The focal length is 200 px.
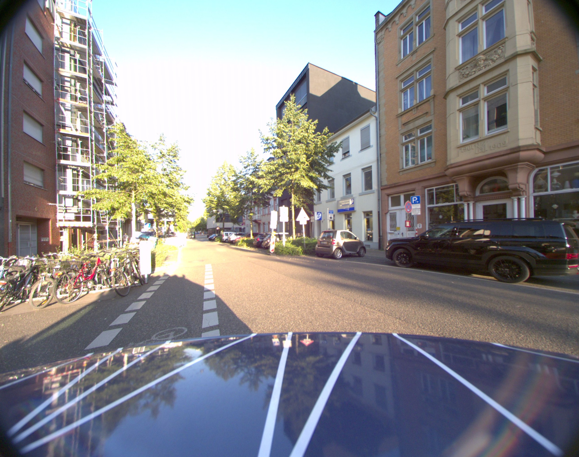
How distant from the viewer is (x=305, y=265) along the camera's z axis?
9489 millimetres

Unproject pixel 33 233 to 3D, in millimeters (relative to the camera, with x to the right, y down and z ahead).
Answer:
(-15922, 138, 12604)

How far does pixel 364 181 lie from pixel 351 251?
25.5 feet

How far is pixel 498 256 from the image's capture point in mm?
5419

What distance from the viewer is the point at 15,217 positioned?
10363 mm

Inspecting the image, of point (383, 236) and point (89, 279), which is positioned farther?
point (383, 236)

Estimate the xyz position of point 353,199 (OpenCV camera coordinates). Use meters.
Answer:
(5.17, -2.55, 16.63)

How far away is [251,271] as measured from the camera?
8.16 m

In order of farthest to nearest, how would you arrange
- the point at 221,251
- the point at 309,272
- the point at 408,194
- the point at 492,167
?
the point at 221,251
the point at 408,194
the point at 492,167
the point at 309,272

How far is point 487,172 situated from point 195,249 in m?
22.2

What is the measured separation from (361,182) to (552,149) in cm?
945

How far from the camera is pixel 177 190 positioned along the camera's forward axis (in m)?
18.5

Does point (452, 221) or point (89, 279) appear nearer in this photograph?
point (89, 279)

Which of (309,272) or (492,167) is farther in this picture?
(492,167)

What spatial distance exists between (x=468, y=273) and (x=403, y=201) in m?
8.07

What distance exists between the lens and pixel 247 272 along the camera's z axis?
7.91 meters

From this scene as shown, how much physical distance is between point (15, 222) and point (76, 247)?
7.22 metres

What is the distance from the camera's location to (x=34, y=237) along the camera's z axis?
1259 centimetres

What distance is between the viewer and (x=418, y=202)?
10.4m

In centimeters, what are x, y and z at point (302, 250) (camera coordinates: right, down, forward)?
(77, 123, 1279)

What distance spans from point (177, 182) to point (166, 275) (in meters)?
13.0

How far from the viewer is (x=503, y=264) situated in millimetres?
5383

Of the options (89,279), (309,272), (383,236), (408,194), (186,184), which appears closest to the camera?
(89,279)
